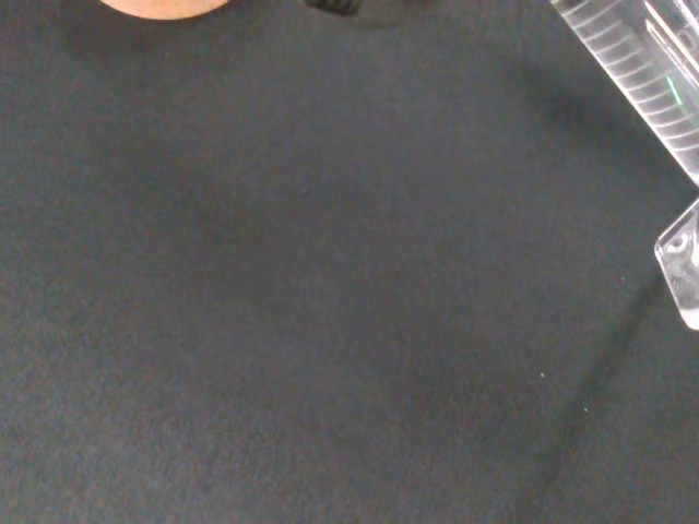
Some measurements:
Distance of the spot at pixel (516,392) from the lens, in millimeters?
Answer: 219 millimeters
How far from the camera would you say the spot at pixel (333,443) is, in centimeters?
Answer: 21.5 centimeters
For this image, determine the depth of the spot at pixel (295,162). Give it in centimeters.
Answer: 23.2 centimeters
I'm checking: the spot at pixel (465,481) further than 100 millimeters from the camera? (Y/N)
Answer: Y
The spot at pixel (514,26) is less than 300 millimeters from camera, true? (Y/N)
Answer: Y
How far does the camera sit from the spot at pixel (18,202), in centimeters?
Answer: 22.8 centimeters
